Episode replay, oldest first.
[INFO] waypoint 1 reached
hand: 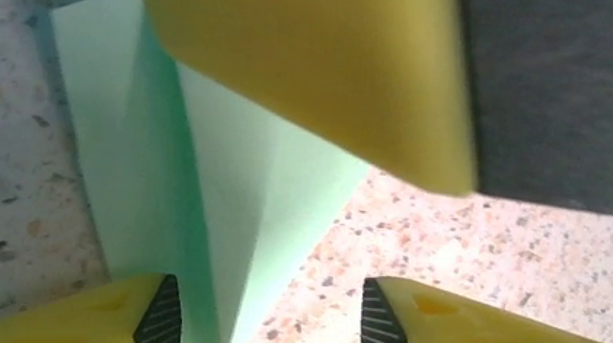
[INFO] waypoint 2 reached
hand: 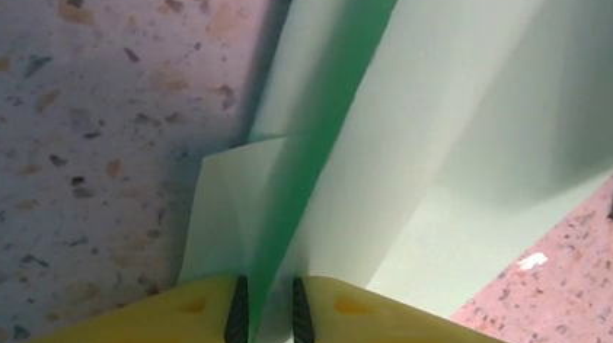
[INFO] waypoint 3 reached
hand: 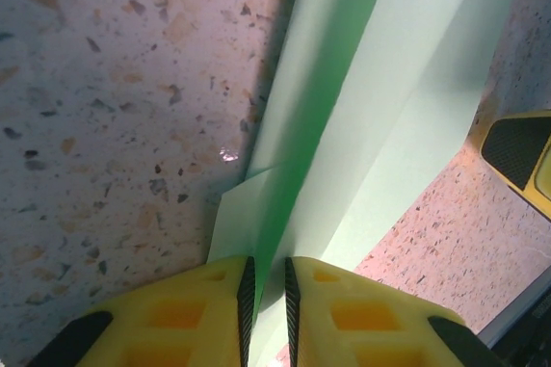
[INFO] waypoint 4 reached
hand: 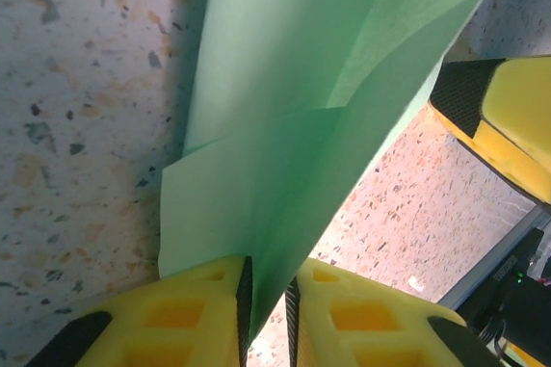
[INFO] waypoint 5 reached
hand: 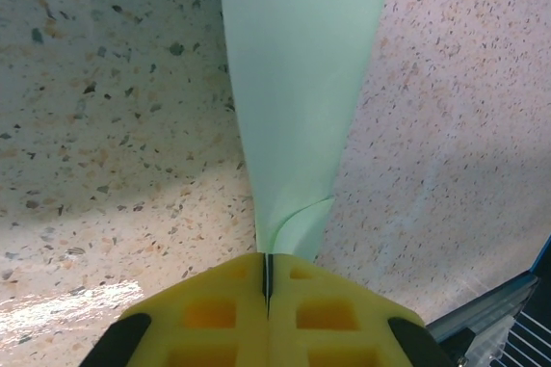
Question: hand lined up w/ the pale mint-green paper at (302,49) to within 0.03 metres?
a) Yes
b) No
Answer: b

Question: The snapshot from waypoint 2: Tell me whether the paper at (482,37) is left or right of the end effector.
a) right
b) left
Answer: a

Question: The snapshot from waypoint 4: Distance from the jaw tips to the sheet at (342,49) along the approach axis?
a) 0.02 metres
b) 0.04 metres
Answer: a

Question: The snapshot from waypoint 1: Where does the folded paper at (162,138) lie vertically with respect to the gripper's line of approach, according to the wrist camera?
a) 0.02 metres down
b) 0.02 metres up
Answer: b

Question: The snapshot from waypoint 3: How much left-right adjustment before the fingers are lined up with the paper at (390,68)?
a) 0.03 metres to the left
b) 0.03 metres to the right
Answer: b

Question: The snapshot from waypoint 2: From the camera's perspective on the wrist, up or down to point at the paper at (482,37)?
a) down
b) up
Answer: b

